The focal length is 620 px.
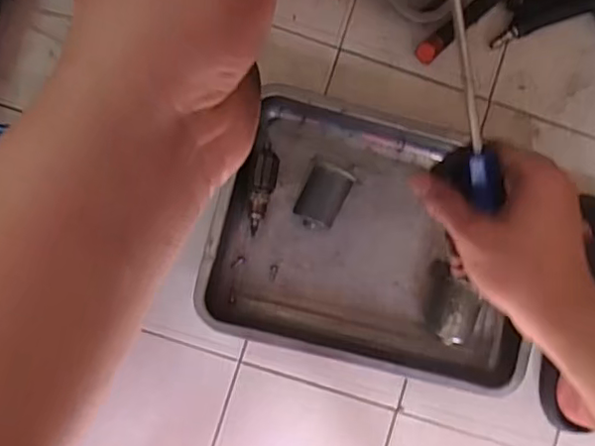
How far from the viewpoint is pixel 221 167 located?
7.35 inches

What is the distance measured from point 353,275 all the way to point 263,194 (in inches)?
5.95

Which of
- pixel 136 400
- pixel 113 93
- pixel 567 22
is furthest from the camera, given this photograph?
pixel 567 22

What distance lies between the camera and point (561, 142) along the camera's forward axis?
78.4 cm

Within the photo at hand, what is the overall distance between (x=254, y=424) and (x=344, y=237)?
25.1 cm

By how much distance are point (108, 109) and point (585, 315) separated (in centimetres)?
27.2

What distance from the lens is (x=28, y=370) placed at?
0.526 ft

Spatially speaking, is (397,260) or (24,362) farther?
(397,260)

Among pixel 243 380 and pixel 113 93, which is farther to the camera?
pixel 243 380

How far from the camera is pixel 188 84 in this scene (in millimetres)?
162

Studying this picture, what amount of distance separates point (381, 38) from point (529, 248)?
0.497m

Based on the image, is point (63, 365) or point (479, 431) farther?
point (479, 431)

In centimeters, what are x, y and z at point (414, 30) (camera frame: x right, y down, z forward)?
(14.6, -24.2, 77.2)

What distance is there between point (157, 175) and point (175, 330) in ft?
1.853

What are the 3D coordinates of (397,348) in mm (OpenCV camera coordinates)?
(123, 154, 756)

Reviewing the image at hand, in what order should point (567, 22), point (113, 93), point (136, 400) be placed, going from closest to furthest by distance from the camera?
point (113, 93) → point (136, 400) → point (567, 22)

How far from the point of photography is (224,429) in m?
0.732

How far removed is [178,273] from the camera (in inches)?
27.59

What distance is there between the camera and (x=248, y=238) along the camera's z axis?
2.414ft

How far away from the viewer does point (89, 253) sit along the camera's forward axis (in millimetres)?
163

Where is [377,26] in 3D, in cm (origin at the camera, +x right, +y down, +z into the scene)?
(10.0, -24.7, 77.3)

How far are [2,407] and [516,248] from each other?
27.4 cm

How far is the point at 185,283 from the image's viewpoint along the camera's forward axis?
70.2 centimetres
